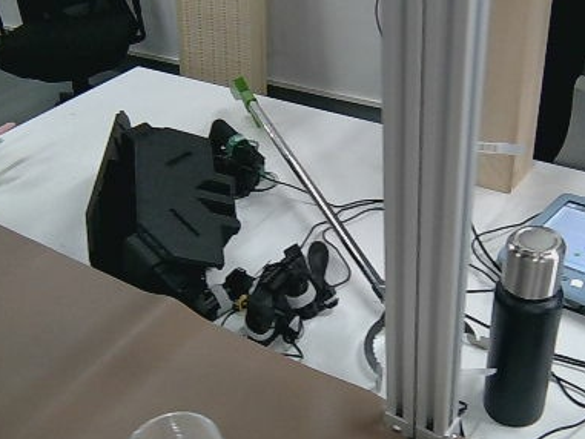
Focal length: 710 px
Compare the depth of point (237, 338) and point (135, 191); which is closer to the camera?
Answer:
Point (237, 338)
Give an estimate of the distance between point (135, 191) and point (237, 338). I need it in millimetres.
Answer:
284 millimeters
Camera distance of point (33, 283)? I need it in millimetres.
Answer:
934 millimeters
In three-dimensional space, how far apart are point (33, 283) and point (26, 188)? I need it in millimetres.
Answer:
464 millimeters
